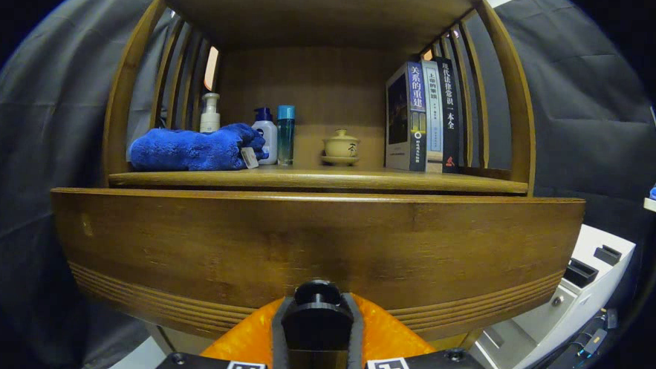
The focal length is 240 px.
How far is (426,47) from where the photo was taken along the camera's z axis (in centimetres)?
45.3

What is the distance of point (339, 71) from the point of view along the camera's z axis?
52.3cm

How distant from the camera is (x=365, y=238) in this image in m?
0.140

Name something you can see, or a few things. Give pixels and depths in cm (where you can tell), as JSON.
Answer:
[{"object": "folded towel", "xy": [192, 149], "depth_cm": 24.7}, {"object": "small lidded pot", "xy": [341, 147], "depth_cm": 48.0}, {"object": "pump bottle", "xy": [209, 113]}, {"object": "drawer knob", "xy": [317, 293]}]

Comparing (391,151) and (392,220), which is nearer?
(392,220)

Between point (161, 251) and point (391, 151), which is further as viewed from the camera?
point (391, 151)

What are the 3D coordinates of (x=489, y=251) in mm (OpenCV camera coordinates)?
(125, 56, 146)

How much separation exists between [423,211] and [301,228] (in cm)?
7.6

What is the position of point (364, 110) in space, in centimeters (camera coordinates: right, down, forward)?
(8.5, -19.6, 52.8)

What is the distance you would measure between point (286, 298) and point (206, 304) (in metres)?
0.070

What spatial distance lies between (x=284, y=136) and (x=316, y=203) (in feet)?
1.188

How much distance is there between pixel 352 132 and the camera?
53.2cm

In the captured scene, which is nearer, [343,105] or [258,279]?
[258,279]

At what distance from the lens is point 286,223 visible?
0.137 m

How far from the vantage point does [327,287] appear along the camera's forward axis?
12.5 cm

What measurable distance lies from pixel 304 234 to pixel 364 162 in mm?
418

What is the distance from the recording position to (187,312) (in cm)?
14.0

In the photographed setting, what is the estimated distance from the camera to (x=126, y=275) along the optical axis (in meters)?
0.138
